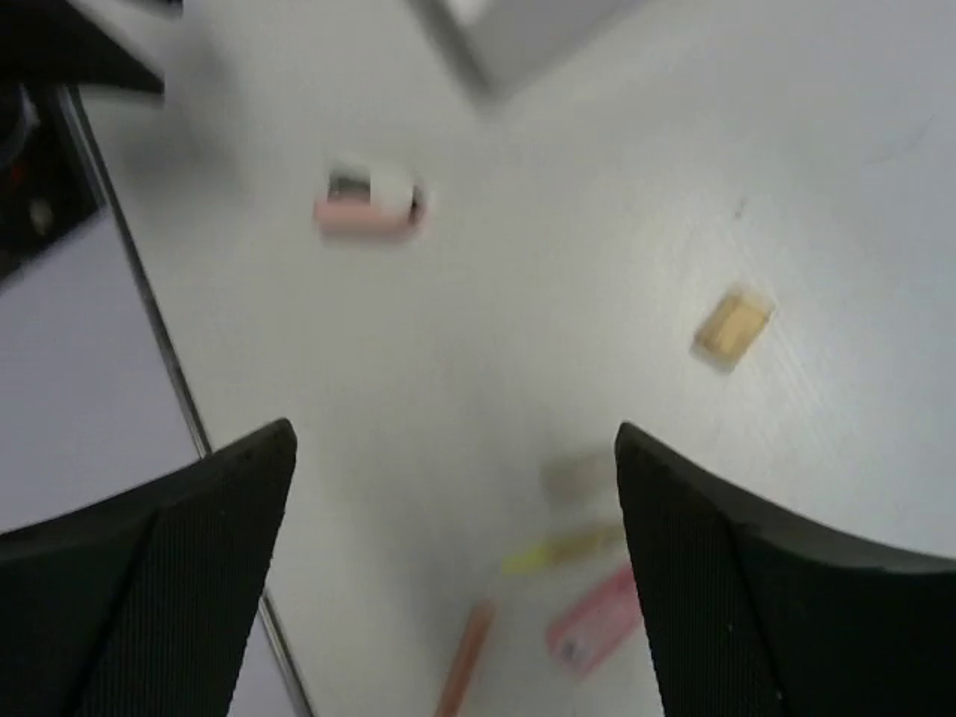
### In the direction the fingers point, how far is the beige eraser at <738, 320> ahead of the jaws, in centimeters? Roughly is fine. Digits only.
12

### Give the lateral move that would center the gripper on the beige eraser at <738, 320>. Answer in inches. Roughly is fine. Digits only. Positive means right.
5

